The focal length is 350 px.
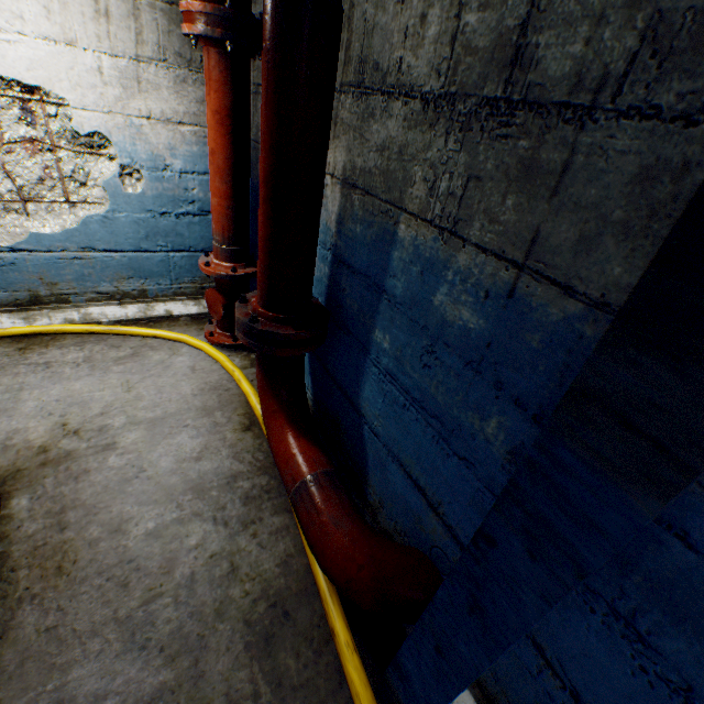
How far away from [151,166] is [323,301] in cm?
197

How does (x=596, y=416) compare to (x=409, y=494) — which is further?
(x=409, y=494)

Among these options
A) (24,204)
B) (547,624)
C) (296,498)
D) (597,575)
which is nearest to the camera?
(597,575)

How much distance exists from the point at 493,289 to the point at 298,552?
157 cm

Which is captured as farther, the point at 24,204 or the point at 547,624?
the point at 24,204

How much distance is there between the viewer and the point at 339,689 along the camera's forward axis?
1.38 m

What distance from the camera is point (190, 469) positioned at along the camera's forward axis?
2.06 meters

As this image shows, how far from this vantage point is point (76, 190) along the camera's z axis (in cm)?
259

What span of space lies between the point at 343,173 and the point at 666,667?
185 cm

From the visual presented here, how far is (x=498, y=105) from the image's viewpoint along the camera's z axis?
907mm

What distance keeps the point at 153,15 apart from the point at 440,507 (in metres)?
3.36

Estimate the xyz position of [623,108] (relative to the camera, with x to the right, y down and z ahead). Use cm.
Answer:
(53, -48, 69)

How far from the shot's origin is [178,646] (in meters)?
1.40

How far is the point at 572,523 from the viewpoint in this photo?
59 cm

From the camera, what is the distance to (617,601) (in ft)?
2.74

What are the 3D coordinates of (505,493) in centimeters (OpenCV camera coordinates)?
(30, 28, 70)

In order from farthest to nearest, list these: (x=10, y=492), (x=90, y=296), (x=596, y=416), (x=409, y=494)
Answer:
1. (x=90, y=296)
2. (x=10, y=492)
3. (x=409, y=494)
4. (x=596, y=416)

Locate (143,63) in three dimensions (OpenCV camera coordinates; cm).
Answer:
(-142, -197, 240)

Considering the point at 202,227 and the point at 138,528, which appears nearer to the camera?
the point at 138,528

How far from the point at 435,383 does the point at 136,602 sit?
5.12 feet

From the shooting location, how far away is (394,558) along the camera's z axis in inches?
56.3

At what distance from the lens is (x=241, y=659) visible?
140 cm

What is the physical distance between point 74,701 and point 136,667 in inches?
7.5
